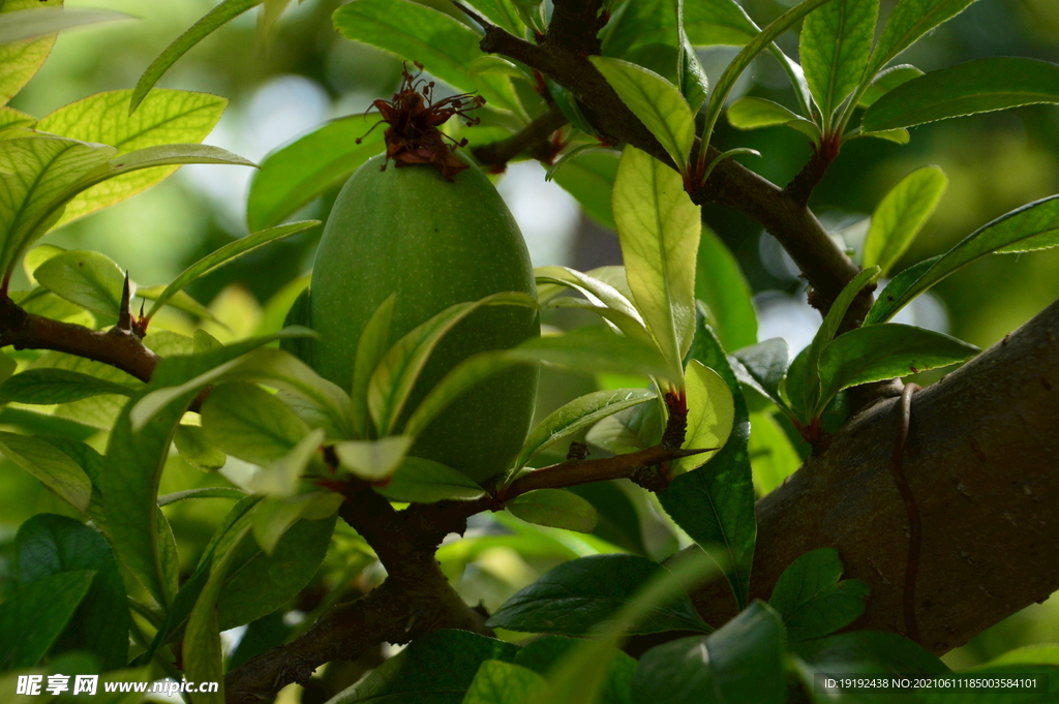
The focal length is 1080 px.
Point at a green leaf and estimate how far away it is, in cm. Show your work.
Location: (720, 482)
Endpoints: (701, 316), (739, 605)
Apparent size = √((739 − 701)² + (605 − 316)²) = 291 px
Real size ≈ 7.5 cm
Depth = focal length × real size ÷ apparent size = 1080 × 7.5 ÷ 291 = 27.8 cm
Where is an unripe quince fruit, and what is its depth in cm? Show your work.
Location: (425, 282)
Endpoints: (373, 159), (501, 470)
Apparent size = √((501 − 373)² + (470 − 159)²) = 336 px
Real size ≈ 8.2 cm
Depth = focal length × real size ÷ apparent size = 1080 × 8.2 ÷ 336 = 26.4 cm
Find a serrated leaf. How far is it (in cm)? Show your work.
Location: (658, 250)
Endpoints: (638, 150), (678, 381)
Apparent size = √((678 − 638)² + (381 − 150)²) = 234 px
Real size ≈ 5.6 cm
Depth = focal length × real size ÷ apparent size = 1080 × 5.6 ÷ 234 = 25.8 cm
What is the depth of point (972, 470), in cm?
25.5
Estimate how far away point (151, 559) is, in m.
0.26
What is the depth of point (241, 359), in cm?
21.5
